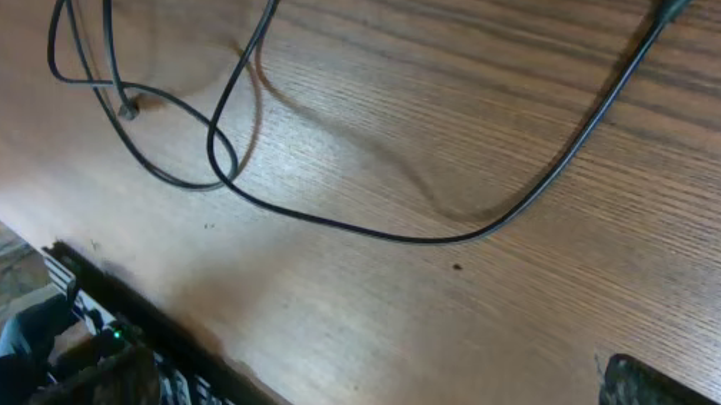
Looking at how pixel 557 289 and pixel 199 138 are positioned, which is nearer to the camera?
pixel 557 289

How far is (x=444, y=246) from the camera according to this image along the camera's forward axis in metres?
0.230

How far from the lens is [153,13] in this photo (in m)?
0.304

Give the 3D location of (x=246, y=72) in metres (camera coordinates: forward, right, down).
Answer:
(0.270, -0.065, -0.075)

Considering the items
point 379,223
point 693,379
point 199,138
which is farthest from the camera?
point 199,138

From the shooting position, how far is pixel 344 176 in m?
0.254

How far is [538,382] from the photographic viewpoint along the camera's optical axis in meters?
0.226

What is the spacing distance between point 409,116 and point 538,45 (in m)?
0.066

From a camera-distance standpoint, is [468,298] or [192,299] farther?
[192,299]

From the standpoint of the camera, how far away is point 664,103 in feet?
0.490

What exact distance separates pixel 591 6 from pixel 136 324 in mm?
498

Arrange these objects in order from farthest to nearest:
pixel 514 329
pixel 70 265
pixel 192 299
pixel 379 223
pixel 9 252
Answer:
1. pixel 9 252
2. pixel 70 265
3. pixel 192 299
4. pixel 379 223
5. pixel 514 329

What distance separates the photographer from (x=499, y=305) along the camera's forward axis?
22.2 cm

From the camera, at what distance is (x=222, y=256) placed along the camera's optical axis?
369 millimetres

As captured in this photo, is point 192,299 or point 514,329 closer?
point 514,329

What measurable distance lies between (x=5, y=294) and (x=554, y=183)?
8.521 ft

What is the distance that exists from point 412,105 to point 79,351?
16.66 inches

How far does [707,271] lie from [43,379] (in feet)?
1.658

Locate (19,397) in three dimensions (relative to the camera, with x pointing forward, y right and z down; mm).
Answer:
(400, -285, 163)

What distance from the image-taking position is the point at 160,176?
37.6 cm

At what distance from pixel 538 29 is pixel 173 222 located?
32.8 centimetres

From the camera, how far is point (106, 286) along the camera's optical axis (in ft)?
1.781

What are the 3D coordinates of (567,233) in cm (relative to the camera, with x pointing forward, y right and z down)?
(18.8, 8.6, 1.3)
